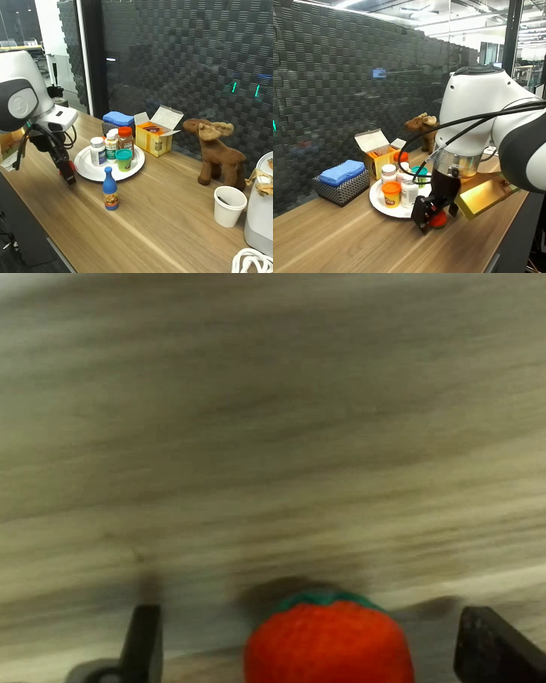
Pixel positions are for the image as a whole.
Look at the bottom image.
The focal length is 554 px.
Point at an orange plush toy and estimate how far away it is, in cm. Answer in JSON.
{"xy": [330, 682], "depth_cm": 13.4}
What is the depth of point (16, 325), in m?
0.126
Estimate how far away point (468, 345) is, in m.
0.131
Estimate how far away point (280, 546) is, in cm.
15.7
